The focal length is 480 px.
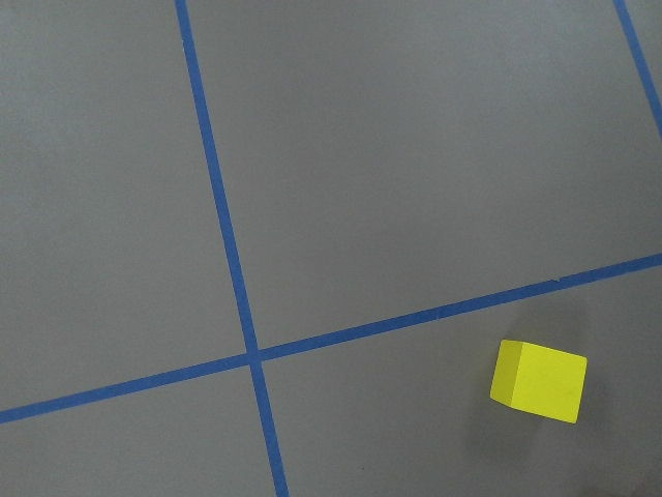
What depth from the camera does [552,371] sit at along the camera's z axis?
1.170 ft

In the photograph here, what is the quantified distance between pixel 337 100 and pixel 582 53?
0.230 meters

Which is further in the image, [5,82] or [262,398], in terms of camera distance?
[5,82]

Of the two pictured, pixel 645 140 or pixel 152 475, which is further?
pixel 645 140

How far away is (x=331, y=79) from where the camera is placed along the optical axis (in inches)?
17.27

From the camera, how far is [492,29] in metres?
0.444

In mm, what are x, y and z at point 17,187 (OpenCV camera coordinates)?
(-282, -56, 429)

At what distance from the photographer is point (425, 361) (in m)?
0.407

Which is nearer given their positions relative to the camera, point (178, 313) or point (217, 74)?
point (178, 313)

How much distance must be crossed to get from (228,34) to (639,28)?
38.2cm

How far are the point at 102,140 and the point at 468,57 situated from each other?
341 mm

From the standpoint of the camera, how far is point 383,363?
407mm

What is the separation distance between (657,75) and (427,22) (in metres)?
0.216

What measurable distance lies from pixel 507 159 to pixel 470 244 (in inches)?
3.32

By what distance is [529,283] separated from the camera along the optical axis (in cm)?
41.5

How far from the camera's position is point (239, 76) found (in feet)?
1.444

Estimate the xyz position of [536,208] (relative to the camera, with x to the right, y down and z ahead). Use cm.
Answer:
(18.1, -3.7, 42.3)

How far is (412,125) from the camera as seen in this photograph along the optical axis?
0.433 meters

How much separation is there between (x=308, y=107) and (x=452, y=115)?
0.130 metres

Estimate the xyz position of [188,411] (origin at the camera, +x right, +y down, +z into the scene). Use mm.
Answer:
(-120, 135, 404)

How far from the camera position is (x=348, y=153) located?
0.430 meters
